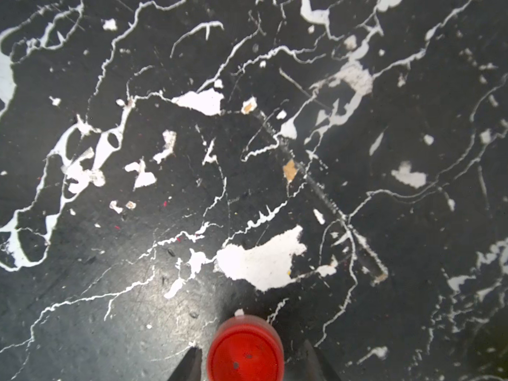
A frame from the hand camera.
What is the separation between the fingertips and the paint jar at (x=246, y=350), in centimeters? About 0.5 centimeters.
